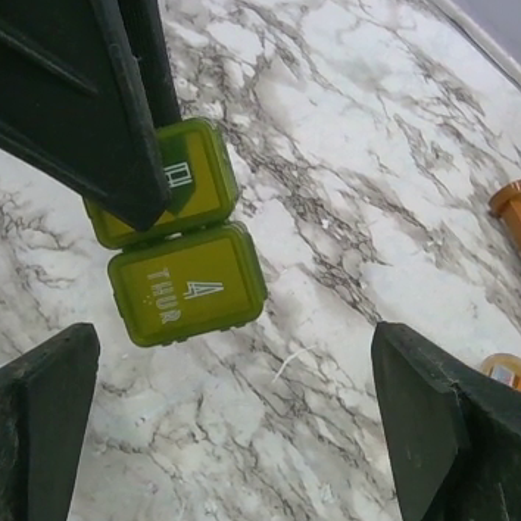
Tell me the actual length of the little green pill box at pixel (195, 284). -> 41 mm
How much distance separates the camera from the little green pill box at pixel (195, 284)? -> 161 mm
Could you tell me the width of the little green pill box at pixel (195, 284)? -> 28 mm
